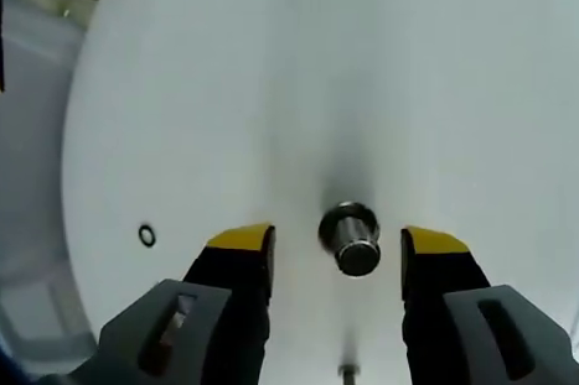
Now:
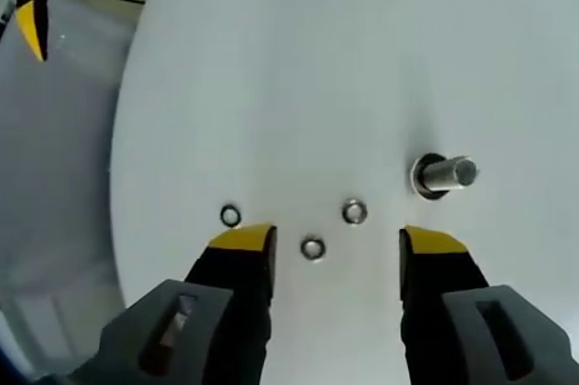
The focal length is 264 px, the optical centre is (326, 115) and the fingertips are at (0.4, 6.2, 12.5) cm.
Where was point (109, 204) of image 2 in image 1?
[62, 205]
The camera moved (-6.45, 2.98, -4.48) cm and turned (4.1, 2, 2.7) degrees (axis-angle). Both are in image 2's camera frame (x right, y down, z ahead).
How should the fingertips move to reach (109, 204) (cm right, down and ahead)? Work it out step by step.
Same point in image 1: (62, 205)
Lens distortion: too large to triangulate
Depth by eye ≈ 18.7 cm
Right of the camera ≈ -21.9 cm
Down from the camera ≈ 9.0 cm
From the fingertips = (right, down, depth) - fingertips = (-21.9, 9.0, 18.7) - (0.4, 6.2, 12.5) = (-22.3, 2.8, 6.2) cm
Between the fingers? no
